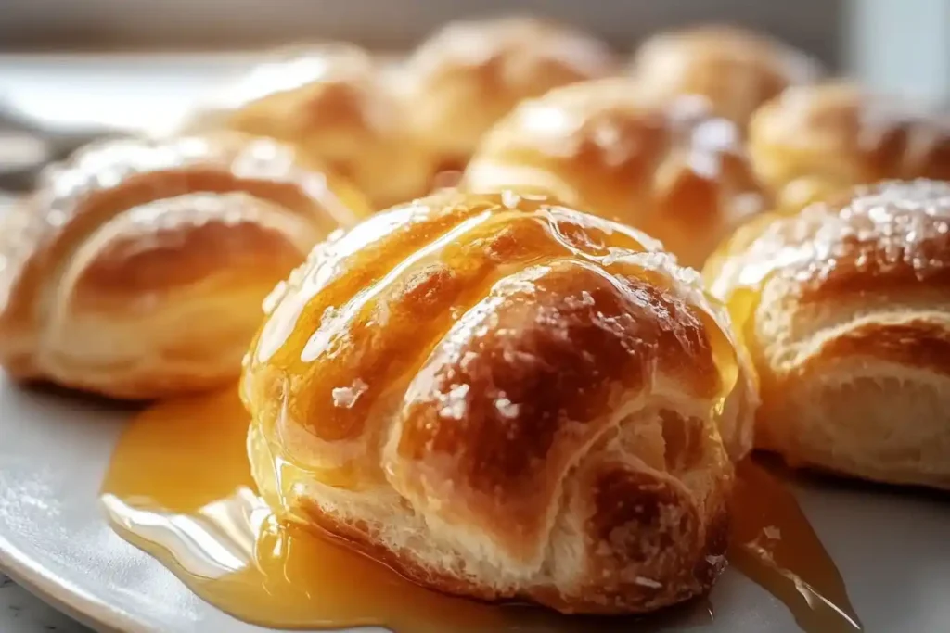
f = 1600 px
Q1. Range to the golden-brown pastry @ column 505, row 404?
A1. 247 mm

Q2. So how far away from us is pixel column 507, row 286 in this picture?
A2. 260 mm

Q3. How far is it from pixel column 164, row 471 over to the golden-brown pastry @ column 505, row 404?
A3. 70 mm

Q4. Depth estimate for pixel column 164, row 471, please.
A4. 281 mm

Q5. How far apart, point to point, are pixel column 518, row 443 and pixel column 507, row 286?
A5. 29 mm

Q6. what depth is pixel column 859, row 528 at
A6. 273 mm

Q7. I want to know how far pixel column 518, row 443 is from the camera.
A7. 245 mm

